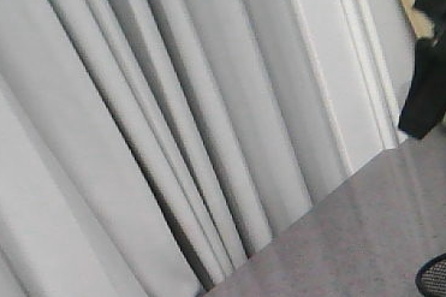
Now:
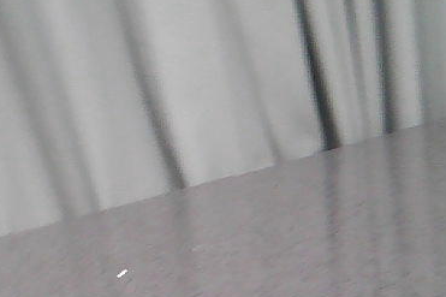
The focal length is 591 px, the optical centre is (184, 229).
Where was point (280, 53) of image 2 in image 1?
[142, 227]
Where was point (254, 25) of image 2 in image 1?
[113, 214]
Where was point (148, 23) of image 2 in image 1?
[21, 254]
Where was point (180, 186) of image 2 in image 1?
out of view
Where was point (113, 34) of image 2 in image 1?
out of view
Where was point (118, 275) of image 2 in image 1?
out of view
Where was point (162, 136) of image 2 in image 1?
out of view
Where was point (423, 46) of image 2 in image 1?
[255, 175]
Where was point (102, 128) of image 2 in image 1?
out of view
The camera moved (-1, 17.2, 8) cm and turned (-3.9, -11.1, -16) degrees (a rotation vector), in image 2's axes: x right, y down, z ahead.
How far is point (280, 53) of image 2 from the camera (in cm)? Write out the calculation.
In image 1: (142, 227)
Lens distortion: small
Corrected for the turn = (142, 227) rotated by (3.9, 11.1, 16) degrees = (263, 191)
Disparity in y = 191 - 53 = 138 px
Pixels from centre = 191 - 229 = -38 px
Depth = (focal length · move down - pixels from centre · move ahead) / disparity = (591 · 17.2 - (-38) · 8) / 138 = (10165.2 - (-304)) / 138 = 10469.2 / 138 = 75.9 cm
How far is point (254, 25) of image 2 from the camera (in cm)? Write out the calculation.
In image 1: (113, 214)
Lens distortion: small
Corrected for the turn = (113, 214) rotated by (3.9, 11.1, 16) degrees = (239, 171)
Disparity in y = 171 - 25 = 146 px
Pixels from centre = 171 - 229 = -58 px
Depth = (focal length · move down - pixels from centre · move ahead) / disparity = (591 · 17.2 - (-58) · 8) / 146 = (10165.2 - (-464)) / 146 = 10629.2 / 146 = 72.8 cm
